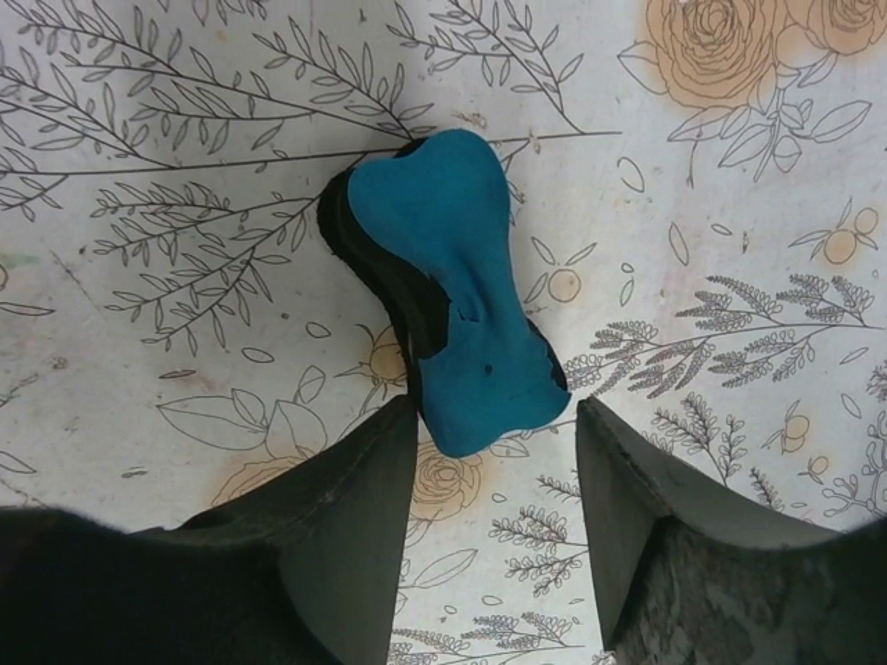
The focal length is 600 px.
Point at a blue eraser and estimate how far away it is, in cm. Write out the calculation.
Pixel: (453, 284)
Edge pixels: (393, 156), (504, 434)
Size in pixels = √((504 − 393)² + (434 − 156)²) = 299 px
Real size ≈ 7.0 cm
Distance from the camera = focal length × real size ÷ size in pixels = 600 × 7.0 ÷ 299 = 14.0 cm
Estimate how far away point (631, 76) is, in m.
0.15
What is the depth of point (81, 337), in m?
0.14
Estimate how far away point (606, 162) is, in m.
0.15
